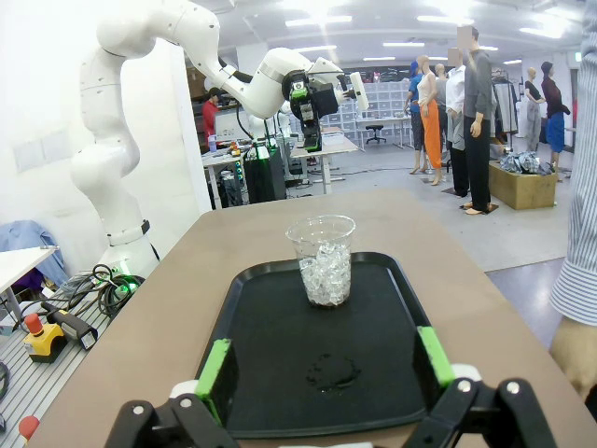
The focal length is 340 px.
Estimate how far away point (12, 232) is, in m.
1.895
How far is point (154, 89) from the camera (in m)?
1.633
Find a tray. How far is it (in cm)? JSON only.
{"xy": [324, 372], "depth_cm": 32.3}
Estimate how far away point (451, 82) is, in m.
3.075
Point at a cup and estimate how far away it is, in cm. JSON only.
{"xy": [332, 246], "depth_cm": 39.6}
